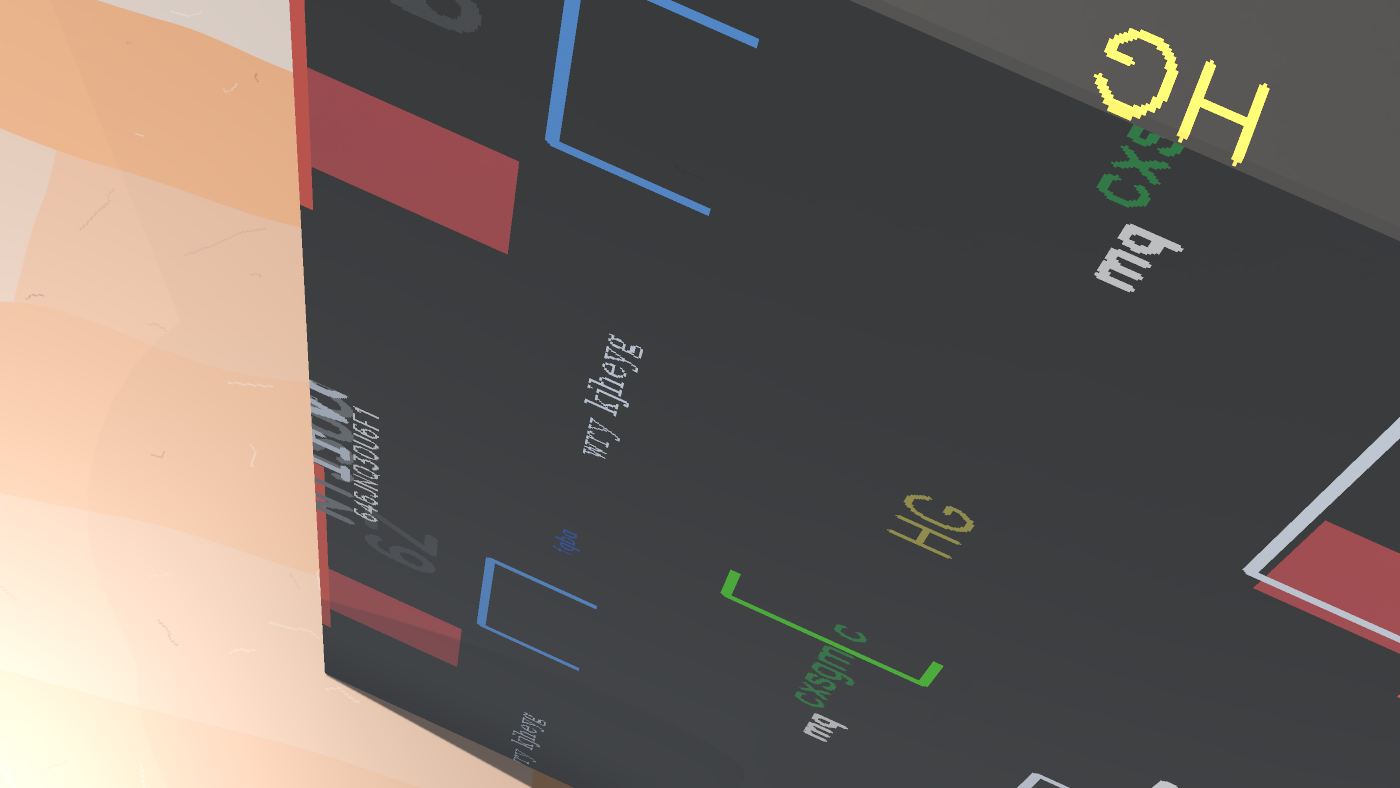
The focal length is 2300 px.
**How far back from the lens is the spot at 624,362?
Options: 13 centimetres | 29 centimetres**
29 centimetres

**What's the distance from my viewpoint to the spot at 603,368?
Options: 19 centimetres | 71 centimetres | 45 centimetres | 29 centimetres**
29 centimetres

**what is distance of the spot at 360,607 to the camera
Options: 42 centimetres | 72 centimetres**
42 centimetres

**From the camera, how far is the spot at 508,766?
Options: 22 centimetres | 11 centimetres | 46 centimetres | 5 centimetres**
46 centimetres

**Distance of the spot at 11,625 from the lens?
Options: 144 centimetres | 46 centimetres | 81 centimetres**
46 centimetres

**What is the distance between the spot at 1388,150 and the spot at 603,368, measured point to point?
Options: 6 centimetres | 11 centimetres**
11 centimetres

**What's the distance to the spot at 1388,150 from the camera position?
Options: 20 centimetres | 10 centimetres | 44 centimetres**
20 centimetres

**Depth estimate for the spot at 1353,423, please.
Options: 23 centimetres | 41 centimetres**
23 centimetres

